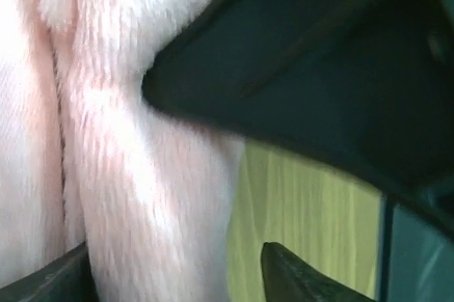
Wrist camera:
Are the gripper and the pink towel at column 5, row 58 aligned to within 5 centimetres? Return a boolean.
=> False
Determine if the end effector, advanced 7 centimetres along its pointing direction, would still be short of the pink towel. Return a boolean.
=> False
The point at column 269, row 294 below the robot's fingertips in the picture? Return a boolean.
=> True
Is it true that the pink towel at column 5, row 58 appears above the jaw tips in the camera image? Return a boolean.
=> True
